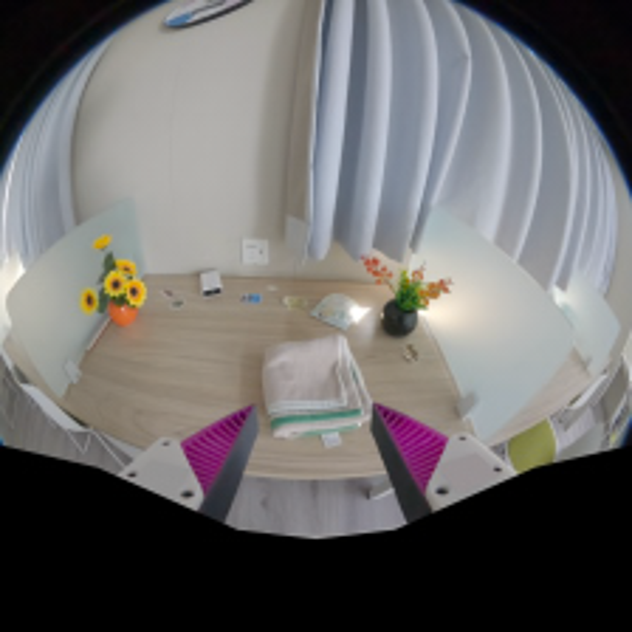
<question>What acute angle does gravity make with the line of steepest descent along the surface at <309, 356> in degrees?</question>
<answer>69°</answer>
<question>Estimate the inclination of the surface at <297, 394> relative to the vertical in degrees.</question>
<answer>83°</answer>
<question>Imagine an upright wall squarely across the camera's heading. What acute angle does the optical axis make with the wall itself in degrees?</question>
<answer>50°</answer>
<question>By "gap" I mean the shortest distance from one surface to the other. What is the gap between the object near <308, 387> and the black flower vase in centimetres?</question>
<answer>17 centimeters</answer>
